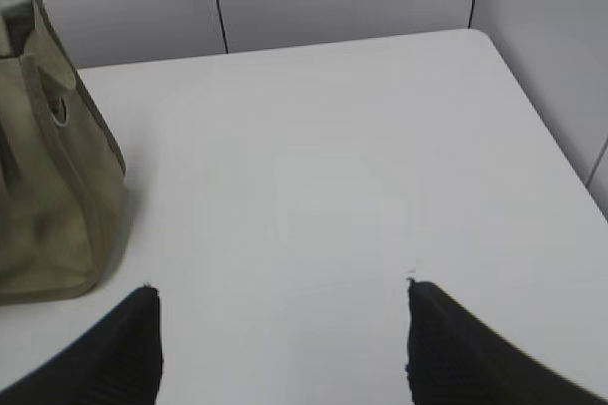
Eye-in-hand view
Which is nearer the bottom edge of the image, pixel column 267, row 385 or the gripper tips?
Pixel column 267, row 385 is closer to the bottom edge than the gripper tips.
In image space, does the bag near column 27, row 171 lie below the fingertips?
No.
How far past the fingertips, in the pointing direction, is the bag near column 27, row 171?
The fingertips would come level with the bag near column 27, row 171 after a forward move of 24.7 centimeters.
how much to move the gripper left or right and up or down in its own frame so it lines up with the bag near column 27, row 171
The sideways and vertical offset from the gripper's axis to the bag near column 27, row 171 is 18.2 centimeters to the left and 4.2 centimeters down.
